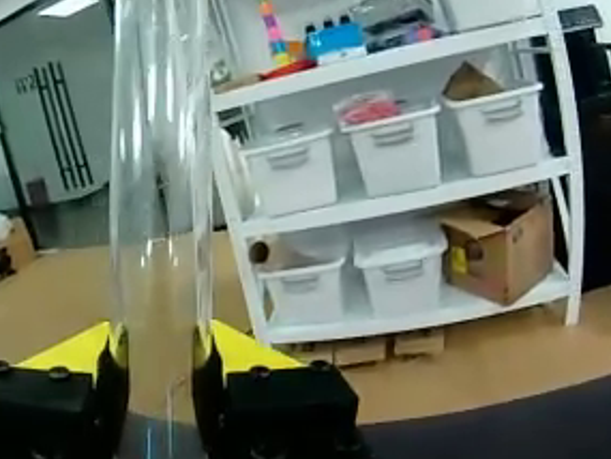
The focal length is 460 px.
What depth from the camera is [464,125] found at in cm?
123.1

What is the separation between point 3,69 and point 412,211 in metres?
3.740

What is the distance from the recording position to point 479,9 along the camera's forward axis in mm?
1113

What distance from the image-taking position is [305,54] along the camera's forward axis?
53.43 inches

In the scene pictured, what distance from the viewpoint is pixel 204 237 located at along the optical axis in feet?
0.332

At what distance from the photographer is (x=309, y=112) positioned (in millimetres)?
1742

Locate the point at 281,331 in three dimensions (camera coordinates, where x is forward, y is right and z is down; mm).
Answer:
(1577, -71, 358)

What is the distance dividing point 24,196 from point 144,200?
434.0cm

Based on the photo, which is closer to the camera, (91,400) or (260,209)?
(91,400)

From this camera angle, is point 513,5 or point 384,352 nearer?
point 513,5

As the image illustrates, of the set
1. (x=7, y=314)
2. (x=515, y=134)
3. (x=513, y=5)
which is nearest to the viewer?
(x=513, y=5)

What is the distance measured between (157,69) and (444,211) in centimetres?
152.7

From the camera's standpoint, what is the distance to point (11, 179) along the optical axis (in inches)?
140.48

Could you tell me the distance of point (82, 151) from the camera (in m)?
3.400

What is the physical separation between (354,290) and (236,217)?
1.670 ft

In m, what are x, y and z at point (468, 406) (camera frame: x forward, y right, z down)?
(1.229, 0.513, 0.527)

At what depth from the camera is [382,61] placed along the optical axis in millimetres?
1226
